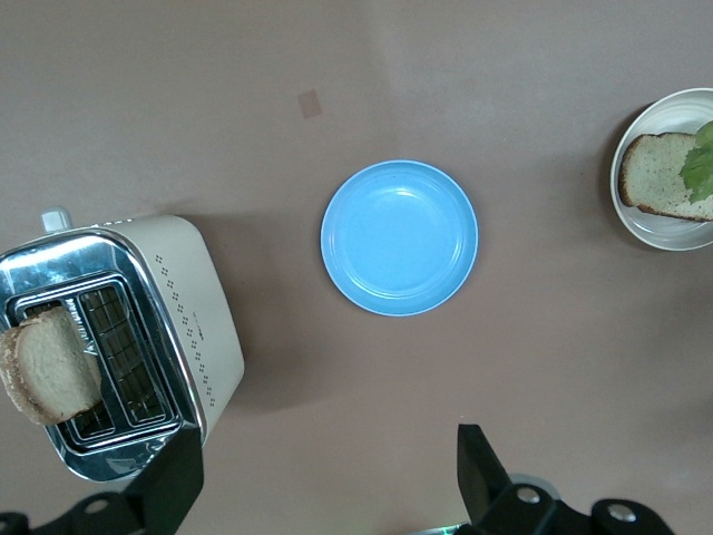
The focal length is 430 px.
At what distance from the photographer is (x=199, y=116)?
1.746 feet

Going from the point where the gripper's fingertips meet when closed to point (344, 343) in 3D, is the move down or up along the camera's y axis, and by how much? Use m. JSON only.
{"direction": "down", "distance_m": 0.037}

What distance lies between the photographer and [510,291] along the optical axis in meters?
0.59

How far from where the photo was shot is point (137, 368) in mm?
429

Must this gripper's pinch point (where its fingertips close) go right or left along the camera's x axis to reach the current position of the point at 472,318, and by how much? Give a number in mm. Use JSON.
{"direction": "right", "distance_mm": 165}

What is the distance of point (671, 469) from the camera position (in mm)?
647

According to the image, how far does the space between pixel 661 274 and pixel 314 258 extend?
18.63 inches

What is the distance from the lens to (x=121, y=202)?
551 mm

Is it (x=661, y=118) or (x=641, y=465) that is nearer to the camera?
(x=661, y=118)

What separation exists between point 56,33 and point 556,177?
638 millimetres

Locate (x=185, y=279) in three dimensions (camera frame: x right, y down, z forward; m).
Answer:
(-0.185, 0.008, 0.456)

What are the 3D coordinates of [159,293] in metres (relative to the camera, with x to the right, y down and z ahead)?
(-0.186, 0.020, 0.399)

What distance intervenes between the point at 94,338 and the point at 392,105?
1.368ft

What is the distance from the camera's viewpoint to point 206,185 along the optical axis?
1.802ft

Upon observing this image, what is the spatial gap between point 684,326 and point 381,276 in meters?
0.43

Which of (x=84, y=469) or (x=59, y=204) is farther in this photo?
(x=59, y=204)

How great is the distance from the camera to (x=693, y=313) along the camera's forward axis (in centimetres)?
59.8

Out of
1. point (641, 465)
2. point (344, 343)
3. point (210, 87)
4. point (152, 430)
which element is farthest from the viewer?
point (641, 465)

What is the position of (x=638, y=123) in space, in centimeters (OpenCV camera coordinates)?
(34.9, -18.6, 53.5)

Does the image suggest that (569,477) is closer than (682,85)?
No

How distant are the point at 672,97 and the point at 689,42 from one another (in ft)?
0.23

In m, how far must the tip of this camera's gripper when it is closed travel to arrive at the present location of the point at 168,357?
0.30

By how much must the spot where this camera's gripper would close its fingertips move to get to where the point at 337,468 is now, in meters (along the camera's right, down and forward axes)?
(-0.024, 0.228, 0.471)

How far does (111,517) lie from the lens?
0.10 metres

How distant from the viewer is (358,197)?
54.6 centimetres

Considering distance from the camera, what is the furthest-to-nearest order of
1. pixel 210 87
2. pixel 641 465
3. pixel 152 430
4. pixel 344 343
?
pixel 641 465
pixel 344 343
pixel 210 87
pixel 152 430

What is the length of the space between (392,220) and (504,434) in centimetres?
35.6
